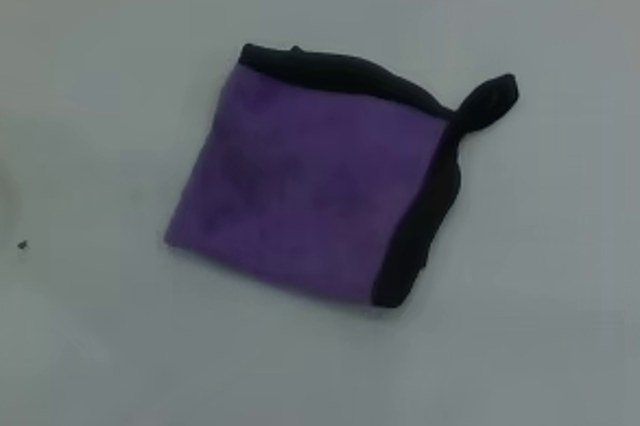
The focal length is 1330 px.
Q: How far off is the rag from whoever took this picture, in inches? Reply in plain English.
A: 23.2 inches or so.
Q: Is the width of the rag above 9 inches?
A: nope
